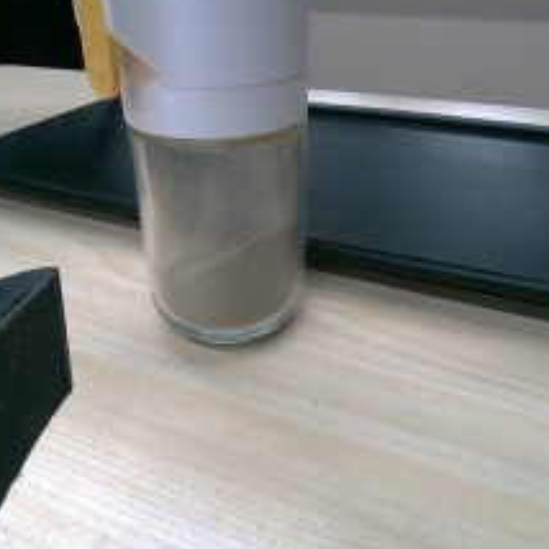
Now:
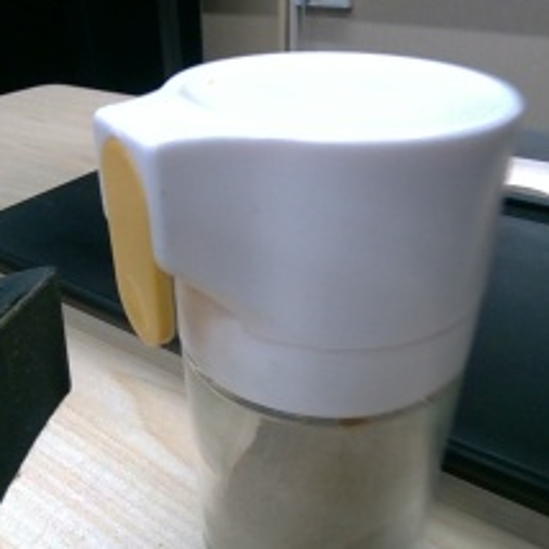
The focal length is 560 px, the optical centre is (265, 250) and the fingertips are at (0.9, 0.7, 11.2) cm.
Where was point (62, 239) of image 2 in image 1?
[28, 161]
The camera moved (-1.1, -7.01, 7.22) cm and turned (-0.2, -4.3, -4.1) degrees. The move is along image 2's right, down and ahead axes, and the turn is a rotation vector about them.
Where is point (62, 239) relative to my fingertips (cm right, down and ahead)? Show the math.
In image 1: (28, 161)
Lens distortion: small
Corrected for the turn = (28, 161) rotated by (0.2, 4.3, 4.1) degrees = (83, 147)
Shift in y = 147 − 239 = -92 px
Pixels from centre = 147 − 250 = -103 px
Depth = (focal length × move down − pixels from centre × move ahead) / shift = (560 × (-7.01) − (-103) × 7.22) / (-92) = (-3925.6 − (-743.66)) / (-92) = -3181.94 / (-92) = 34.6 cm
Right of the camera = (x − centre x) × depth / focal length = (62 − 265) × 34.6 / 560 = -12.5 cm
Down from the camera = (y − centre y) × depth / focal length = (239 − 250) × 34.6 / 560 = -0.7 cm
From the fingertips = (right, down, depth) − fingertips = (-12.5, -0.7, 34.6) − (0.9, 0.7, 11.2) = (-13.4, -1.4, 23.4) cm
If I closed now, would that point be between the fingertips? no
